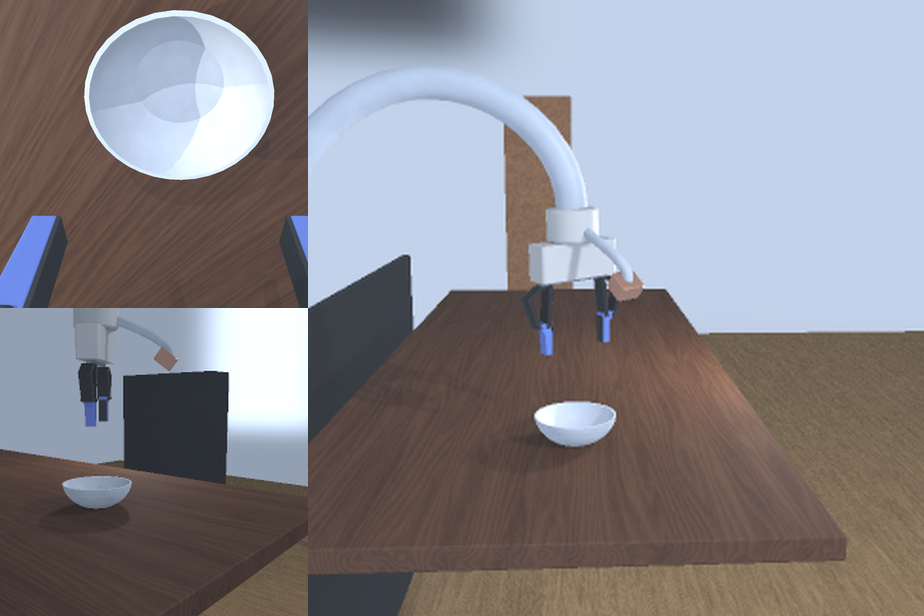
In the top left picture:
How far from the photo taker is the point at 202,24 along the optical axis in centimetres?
20.8

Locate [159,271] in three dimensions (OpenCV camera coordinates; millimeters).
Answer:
(6, 132, 391)

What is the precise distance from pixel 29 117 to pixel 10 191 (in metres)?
0.09

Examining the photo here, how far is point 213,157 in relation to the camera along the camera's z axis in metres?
0.26

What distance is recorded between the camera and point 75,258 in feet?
1.27

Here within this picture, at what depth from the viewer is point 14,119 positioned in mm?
283

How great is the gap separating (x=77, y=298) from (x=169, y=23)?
35.7 cm

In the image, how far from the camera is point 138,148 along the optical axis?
260 mm

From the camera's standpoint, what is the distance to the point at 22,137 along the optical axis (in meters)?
0.29

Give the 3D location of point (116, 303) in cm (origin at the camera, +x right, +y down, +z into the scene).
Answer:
(-4.7, 18.7, 43.6)

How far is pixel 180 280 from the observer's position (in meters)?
0.40

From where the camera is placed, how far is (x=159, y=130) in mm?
267

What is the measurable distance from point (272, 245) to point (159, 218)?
12.0 centimetres

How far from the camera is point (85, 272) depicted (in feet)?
1.32

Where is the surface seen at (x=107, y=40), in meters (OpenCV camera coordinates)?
(-0.026, -0.064, 0.199)

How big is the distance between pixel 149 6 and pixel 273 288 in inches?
13.17
